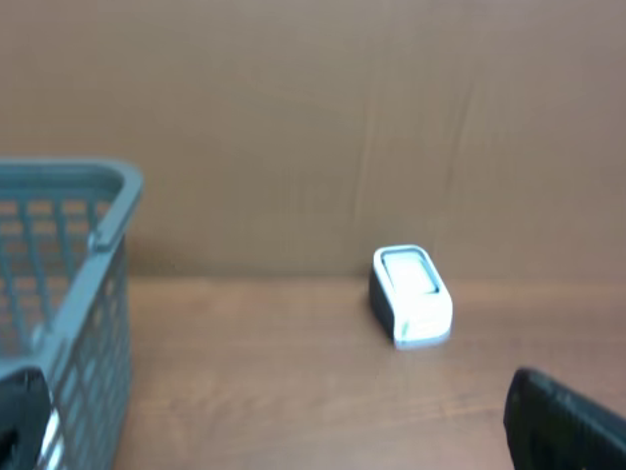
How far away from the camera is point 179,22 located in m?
0.550

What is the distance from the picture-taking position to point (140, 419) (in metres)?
0.478

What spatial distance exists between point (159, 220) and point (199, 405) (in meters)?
0.312

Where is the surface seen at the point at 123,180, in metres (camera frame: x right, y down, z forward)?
(-0.174, -0.050, 0.382)

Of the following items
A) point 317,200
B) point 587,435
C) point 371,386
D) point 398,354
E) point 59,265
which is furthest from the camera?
point 317,200

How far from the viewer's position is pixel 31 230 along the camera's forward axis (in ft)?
1.386

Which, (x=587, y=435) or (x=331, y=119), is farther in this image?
(x=331, y=119)

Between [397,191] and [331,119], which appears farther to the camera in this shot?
[397,191]

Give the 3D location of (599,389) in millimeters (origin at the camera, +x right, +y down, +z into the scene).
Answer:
(367, 198, 590)

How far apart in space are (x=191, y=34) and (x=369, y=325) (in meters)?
0.479

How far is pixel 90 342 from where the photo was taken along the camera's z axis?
0.293m

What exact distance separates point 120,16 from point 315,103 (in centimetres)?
28.2

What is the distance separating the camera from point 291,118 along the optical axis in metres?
0.628

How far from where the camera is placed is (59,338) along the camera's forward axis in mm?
212

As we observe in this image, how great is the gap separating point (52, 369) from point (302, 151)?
50.8 cm

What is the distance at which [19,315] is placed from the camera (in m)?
0.466

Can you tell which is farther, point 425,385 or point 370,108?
point 370,108

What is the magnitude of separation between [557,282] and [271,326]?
0.517m

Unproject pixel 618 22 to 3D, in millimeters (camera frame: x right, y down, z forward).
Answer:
(403, -283, 614)

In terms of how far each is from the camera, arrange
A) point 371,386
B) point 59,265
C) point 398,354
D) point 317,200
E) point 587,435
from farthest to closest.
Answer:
point 317,200 → point 398,354 → point 371,386 → point 59,265 → point 587,435

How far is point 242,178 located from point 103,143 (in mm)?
213

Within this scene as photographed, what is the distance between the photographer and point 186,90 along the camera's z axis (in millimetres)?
593

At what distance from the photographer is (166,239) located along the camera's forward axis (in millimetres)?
704
